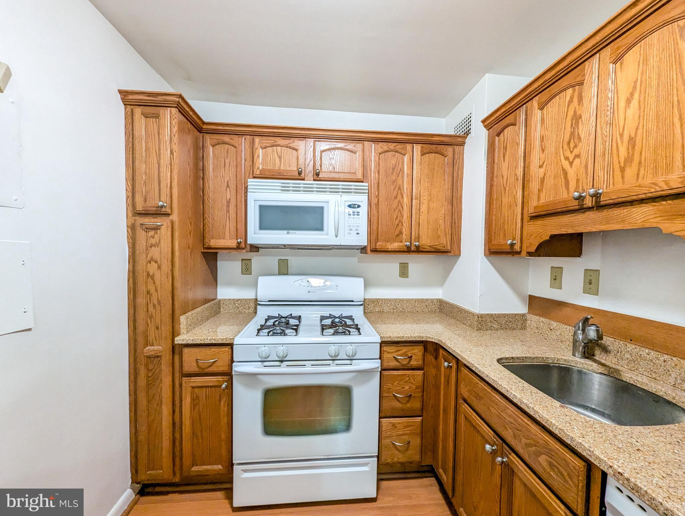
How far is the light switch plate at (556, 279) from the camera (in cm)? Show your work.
Edges: (556, 266), (555, 289)
Physical size: about 13.0 cm
Apparent size = sqrt((556 - 555)^2 + (289 - 266)^2) = 23 px
Focal length: about 280 px
Distance = focal length * physical size / apparent size = 280 * 13.0 / 23 = 158.3 cm
